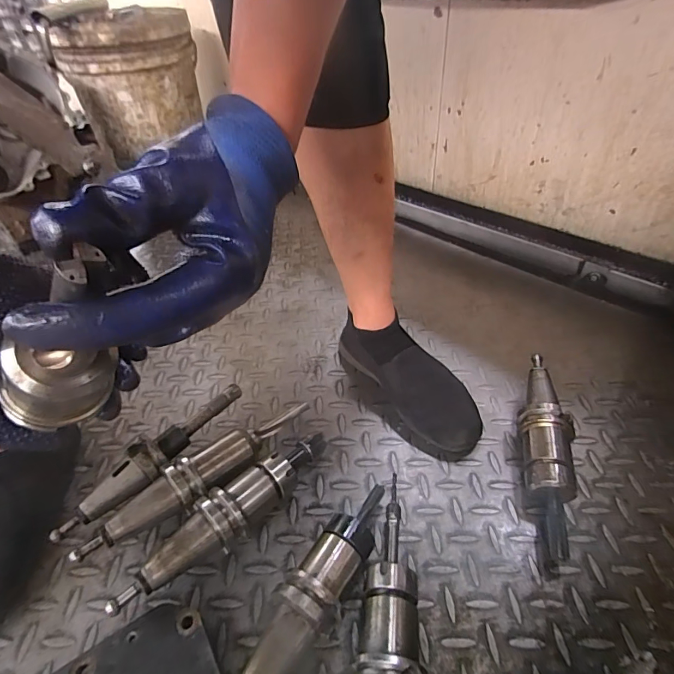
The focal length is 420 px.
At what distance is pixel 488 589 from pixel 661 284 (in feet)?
1.828

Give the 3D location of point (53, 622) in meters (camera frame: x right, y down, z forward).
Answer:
(-0.266, 0.267, 0.395)

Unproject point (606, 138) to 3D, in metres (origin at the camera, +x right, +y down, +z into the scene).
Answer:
(0.395, -0.291, 0.619)

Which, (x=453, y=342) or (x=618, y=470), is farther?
(x=453, y=342)

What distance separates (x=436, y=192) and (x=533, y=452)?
576 mm

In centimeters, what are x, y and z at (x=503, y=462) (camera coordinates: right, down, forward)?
(19.8, 14.9, 50.2)

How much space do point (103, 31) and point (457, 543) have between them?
1.065 metres

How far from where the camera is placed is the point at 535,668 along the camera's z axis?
35.5 cm

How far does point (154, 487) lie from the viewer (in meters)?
0.435

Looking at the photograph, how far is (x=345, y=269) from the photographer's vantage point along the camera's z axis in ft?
1.709

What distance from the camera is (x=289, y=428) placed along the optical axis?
54.7cm

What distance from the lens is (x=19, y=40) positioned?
0.748 m

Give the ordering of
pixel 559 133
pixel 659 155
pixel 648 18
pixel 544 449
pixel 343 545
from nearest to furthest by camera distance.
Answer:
pixel 343 545 < pixel 544 449 < pixel 648 18 < pixel 659 155 < pixel 559 133

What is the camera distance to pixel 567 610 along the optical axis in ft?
1.268

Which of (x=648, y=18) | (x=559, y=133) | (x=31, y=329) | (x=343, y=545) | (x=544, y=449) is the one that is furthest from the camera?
(x=559, y=133)

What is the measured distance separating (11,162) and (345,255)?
0.770m

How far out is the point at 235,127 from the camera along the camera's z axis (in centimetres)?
21.5

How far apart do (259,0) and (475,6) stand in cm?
56.8

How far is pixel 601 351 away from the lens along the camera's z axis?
0.634 m

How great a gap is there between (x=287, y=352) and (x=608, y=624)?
1.588ft

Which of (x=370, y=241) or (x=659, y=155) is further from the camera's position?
(x=659, y=155)

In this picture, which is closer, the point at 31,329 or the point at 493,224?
the point at 31,329

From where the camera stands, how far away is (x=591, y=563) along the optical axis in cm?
41.3
